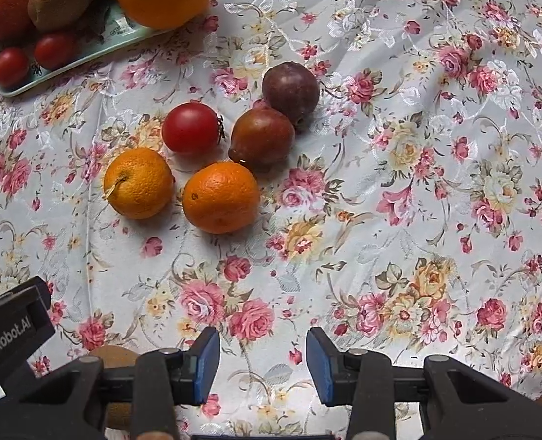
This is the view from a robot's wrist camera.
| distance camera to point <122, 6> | 19.6 centimeters. |
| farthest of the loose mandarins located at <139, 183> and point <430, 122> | Point <430, 122>. |
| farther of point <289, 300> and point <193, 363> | Point <289, 300>. |
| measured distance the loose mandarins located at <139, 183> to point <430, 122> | 18.9 centimeters. |
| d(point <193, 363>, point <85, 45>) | 25.9 centimeters. |
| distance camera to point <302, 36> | 23.6 centimeters. |
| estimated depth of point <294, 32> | 23.8 centimeters. |
